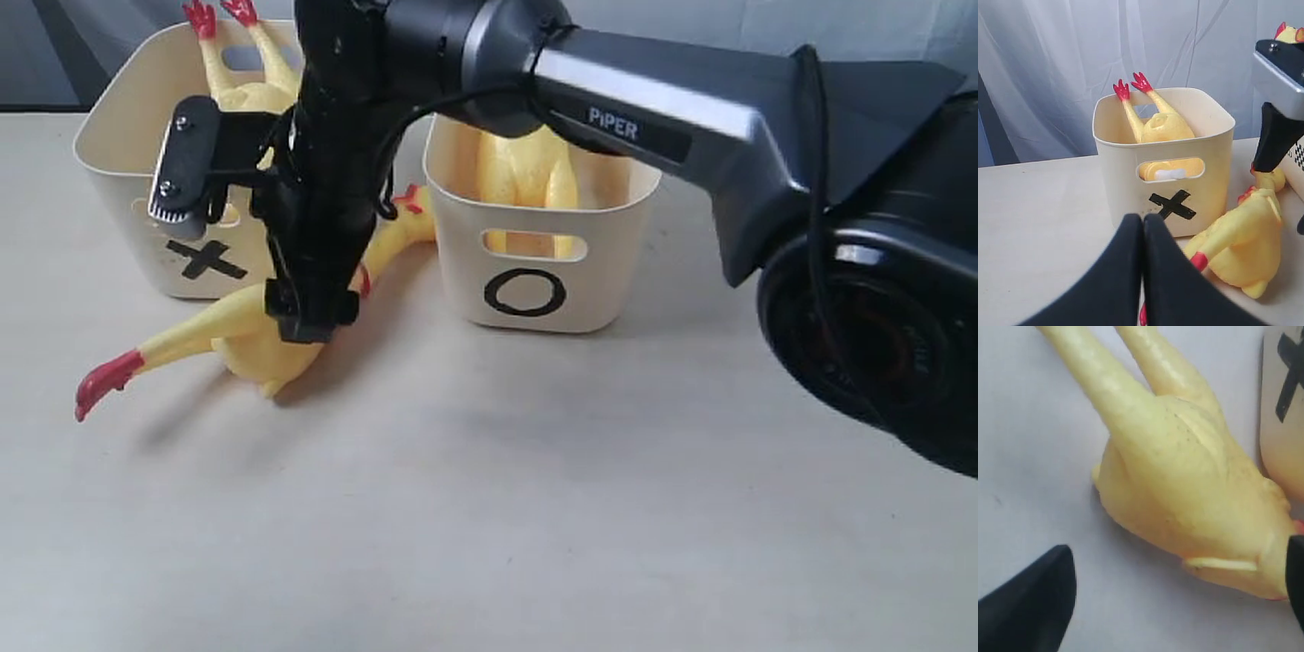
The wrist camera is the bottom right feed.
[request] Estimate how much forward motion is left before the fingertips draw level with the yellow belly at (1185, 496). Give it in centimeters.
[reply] 2.6cm
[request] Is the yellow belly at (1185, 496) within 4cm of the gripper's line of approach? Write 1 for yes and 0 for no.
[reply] 1
